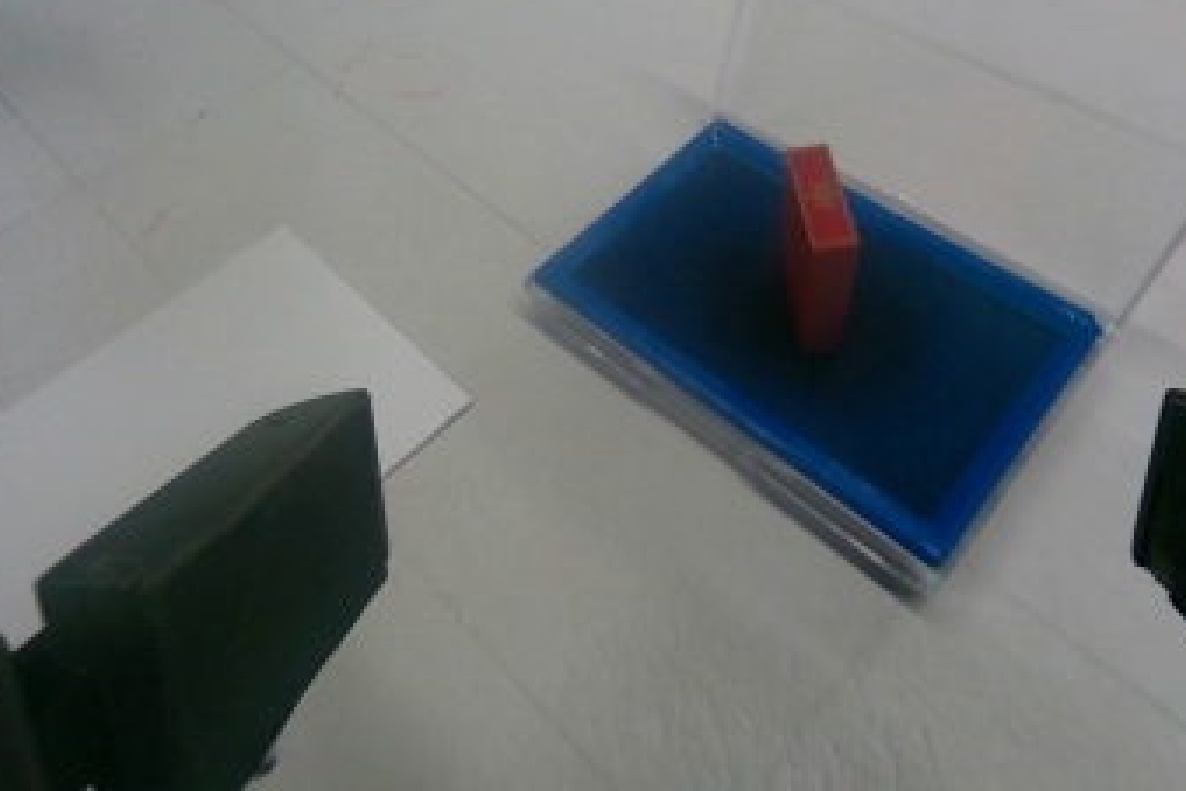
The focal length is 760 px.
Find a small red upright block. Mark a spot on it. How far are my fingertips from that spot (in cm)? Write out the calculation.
Where the fingertips would meet: pixel (747, 414), depth ≈ 11.2 cm
Small red upright block: pixel (816, 246), depth ≈ 16.4 cm
Ahead = object depth - fingertip depth = 16.4 - 11.2 = 5.2 cm
Right of the fingertips ≈ 1.9 cm
Down from the fingertips ≈ -3.3 cm
Distance = √(ahead² + right² + down²) = √(5.2² + 1.9² + (-3.3)²) = 6.4 cm
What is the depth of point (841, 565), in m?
0.18
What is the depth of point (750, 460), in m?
0.20
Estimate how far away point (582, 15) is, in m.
0.31
